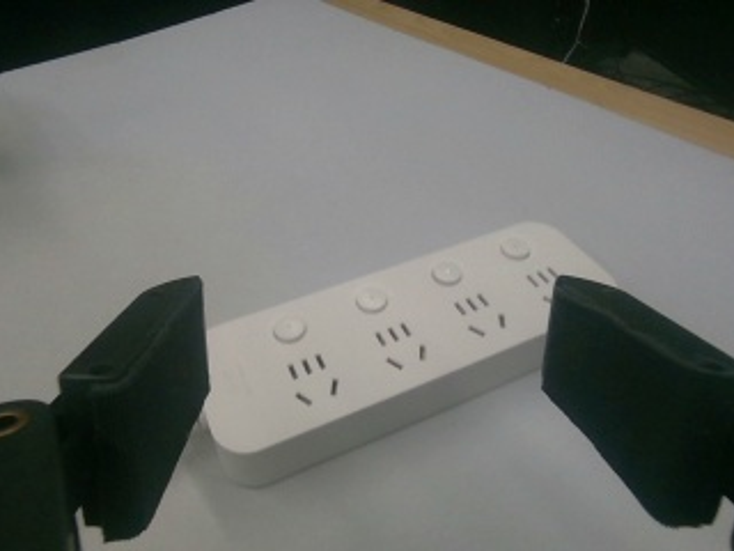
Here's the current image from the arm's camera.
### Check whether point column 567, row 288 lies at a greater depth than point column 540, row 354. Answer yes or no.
No

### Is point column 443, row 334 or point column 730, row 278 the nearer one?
point column 443, row 334

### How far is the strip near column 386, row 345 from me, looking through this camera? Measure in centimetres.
22.2

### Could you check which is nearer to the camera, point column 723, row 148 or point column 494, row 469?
point column 494, row 469

